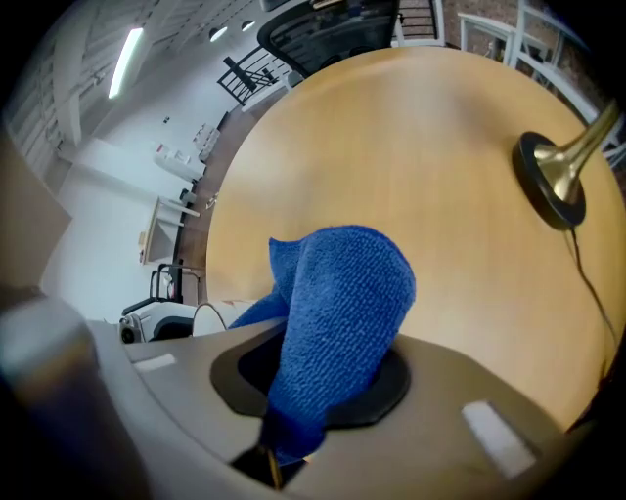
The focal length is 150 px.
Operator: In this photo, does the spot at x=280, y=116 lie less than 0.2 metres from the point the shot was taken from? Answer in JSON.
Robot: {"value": false}
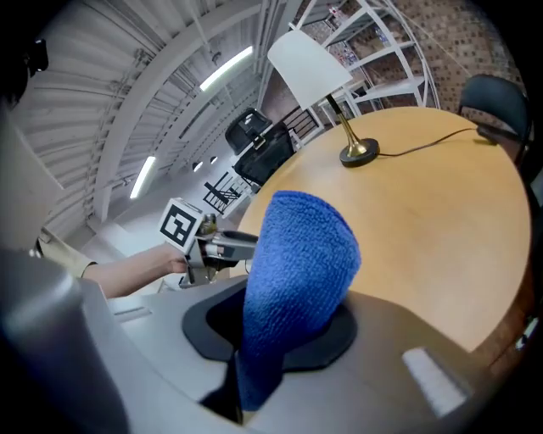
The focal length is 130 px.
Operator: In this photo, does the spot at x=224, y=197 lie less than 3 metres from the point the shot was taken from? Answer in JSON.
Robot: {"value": false}
